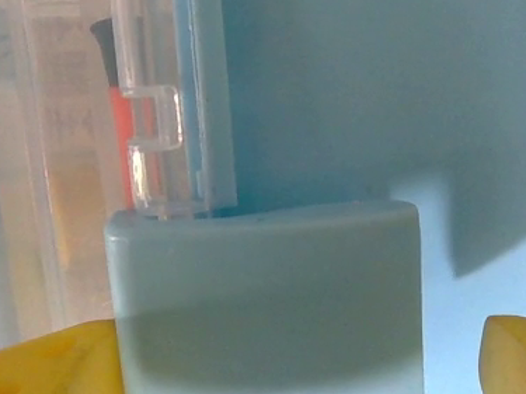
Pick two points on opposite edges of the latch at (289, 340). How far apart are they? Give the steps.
True size ≈ 4.9 cm
Endpoints: (119, 345), (421, 337)
Size in pixels = √((421 − 119)² + (345 − 337)²) = 302 px
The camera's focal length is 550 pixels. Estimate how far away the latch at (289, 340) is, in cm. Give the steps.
Distance = focal length × true size ÷ size in pixels = 550 × 4.9 ÷ 302 = 8.9 cm
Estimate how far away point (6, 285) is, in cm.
10.5
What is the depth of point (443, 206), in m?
0.106
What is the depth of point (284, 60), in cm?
9.4
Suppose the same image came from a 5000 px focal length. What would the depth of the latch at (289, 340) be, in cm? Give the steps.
Distance = focal length × true size ÷ size in pixels = 5000 × 4.9 ÷ 302 = 81.1 cm
